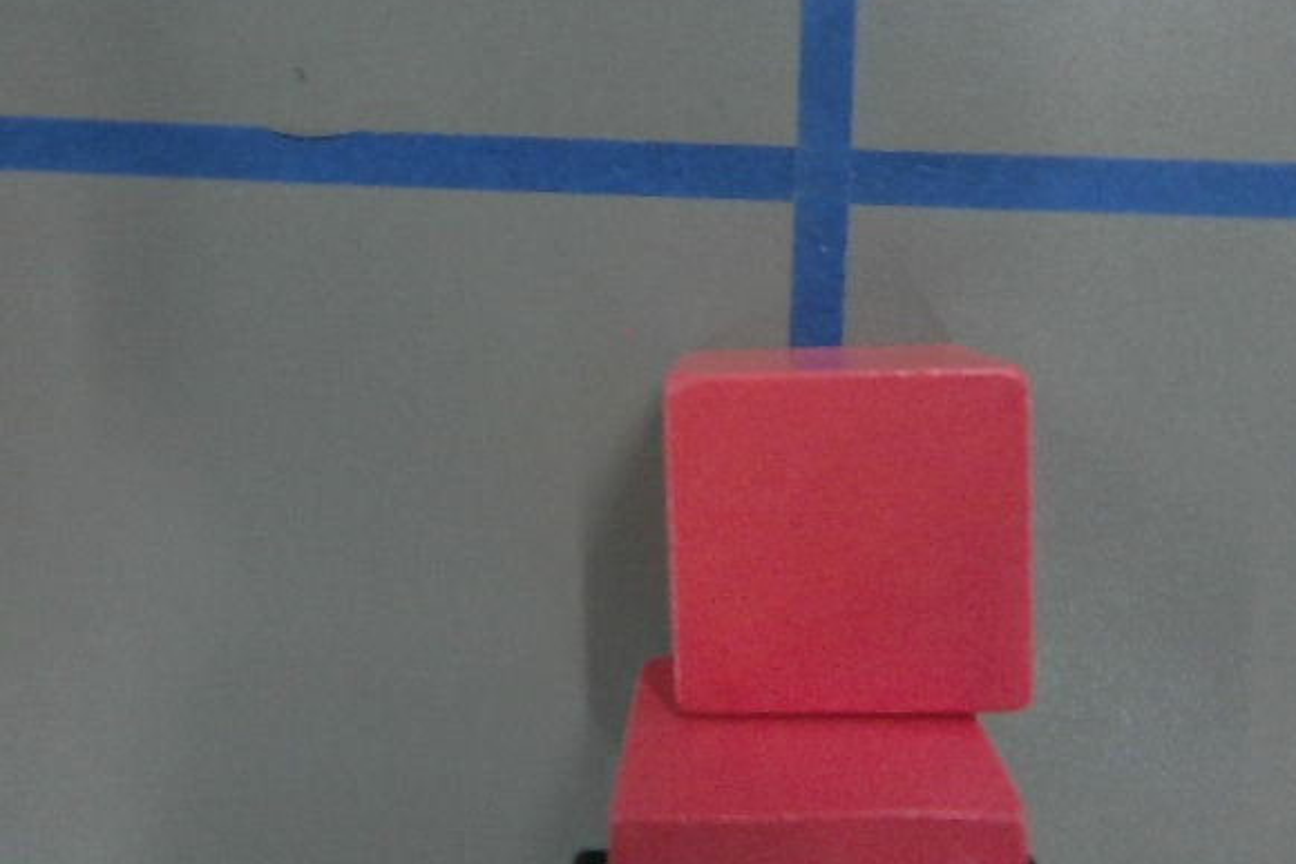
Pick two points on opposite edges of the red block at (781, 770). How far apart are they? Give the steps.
Real size ≈ 5.1 cm
Edges: (620, 770), (1004, 770)
Size in pixels = 1004 - 620 = 384 px
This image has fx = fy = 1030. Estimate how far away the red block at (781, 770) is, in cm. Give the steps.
Depth = focal length × real size / size in pixels = 1030 × 5.1 / 384 = 13.7 cm
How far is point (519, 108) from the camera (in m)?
0.19
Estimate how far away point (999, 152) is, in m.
0.19
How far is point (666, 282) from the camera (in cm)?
19.2
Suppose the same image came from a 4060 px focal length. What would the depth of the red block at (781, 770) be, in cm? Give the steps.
Depth = focal length × real size / size in pixels = 4060 × 5.1 / 384 = 53.9 cm
